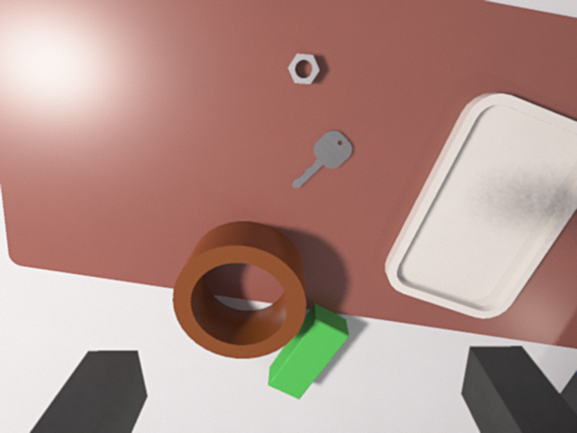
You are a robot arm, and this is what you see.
The camera is separated from the block seen at column 307, row 352 by 13.6 inches.
The estimated depth of the nut seen at column 310, row 76 from the camera is 10.8 inches.
The distance between the lens and the tray seen at column 489, row 207 is 12.4 inches.
In this image, the depth of the key seen at column 326, row 154 is roughly 11.9 inches.
